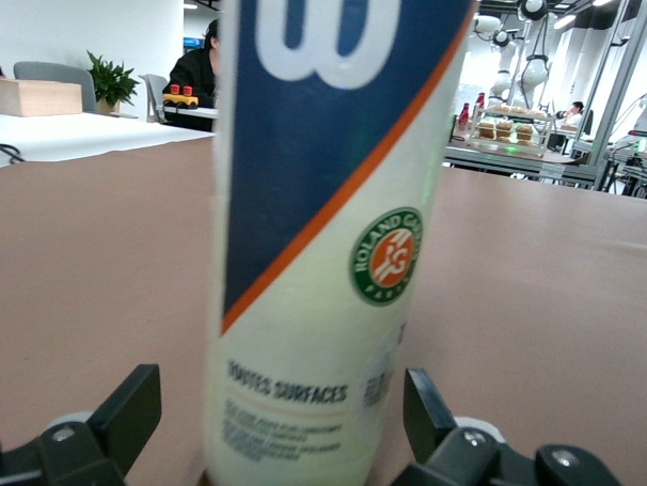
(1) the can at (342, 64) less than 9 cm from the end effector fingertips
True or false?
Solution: false
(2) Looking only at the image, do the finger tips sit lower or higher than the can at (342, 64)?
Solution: lower
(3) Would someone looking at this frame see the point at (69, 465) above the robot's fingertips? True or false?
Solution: false
